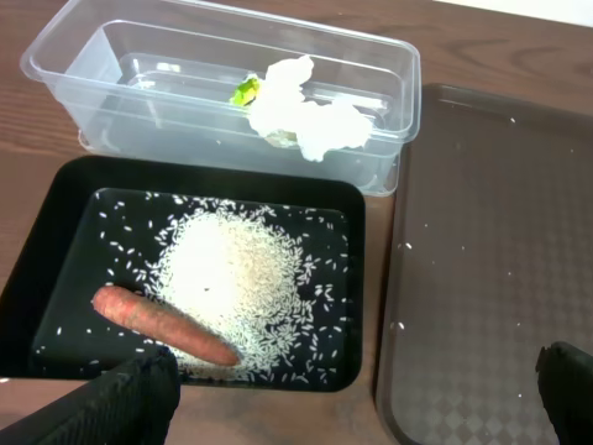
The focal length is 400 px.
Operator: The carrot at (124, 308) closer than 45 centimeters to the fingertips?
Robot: Yes
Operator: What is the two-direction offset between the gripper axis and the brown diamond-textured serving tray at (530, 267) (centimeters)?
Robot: 17.9 centimeters to the right, then 15.0 centimeters down
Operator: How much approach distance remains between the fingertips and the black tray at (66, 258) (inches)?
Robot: 9.0 inches
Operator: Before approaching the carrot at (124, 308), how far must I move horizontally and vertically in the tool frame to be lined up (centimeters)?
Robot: 18.2 centimeters to the left, then 12.6 centimeters down
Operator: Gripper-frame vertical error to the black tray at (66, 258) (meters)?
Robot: 0.109 meters down
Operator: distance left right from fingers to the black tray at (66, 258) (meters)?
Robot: 0.254 meters to the left
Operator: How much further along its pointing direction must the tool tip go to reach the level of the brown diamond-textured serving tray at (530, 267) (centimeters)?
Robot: 28.0 centimeters
